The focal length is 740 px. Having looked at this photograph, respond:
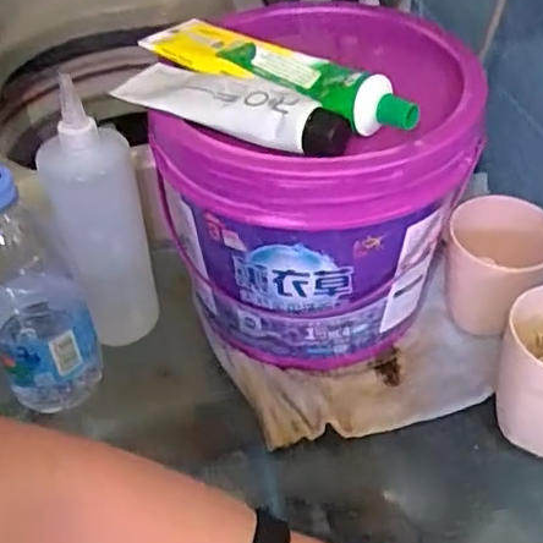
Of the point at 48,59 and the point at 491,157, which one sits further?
the point at 48,59

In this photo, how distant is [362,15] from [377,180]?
8.25 inches

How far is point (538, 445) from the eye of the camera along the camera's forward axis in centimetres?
50.9

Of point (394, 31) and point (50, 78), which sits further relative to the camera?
point (50, 78)

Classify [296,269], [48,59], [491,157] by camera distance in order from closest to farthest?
[296,269], [491,157], [48,59]

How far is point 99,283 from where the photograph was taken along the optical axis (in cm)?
53.3

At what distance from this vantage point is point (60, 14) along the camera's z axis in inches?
48.25

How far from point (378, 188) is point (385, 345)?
0.629 ft

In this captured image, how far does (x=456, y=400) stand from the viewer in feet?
1.778

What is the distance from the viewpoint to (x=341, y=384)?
0.559 meters

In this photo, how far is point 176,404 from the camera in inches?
22.96

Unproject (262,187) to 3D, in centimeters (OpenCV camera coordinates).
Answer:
(-0.5, -4.9, 43.1)

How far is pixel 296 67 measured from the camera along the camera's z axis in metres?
0.496

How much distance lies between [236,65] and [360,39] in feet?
0.492

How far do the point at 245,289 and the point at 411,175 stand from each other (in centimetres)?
14.7

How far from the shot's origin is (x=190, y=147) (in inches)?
17.92

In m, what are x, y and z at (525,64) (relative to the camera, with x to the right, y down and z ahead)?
(0.222, -0.182, 0.644)

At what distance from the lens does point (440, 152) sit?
0.443 m

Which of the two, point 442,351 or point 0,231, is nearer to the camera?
point 0,231

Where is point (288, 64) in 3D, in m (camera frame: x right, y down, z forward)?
(0.011, -0.141, 0.498)

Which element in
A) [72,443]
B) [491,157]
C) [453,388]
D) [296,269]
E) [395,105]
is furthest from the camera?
[491,157]

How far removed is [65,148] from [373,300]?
23.4cm

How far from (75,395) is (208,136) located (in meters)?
0.242
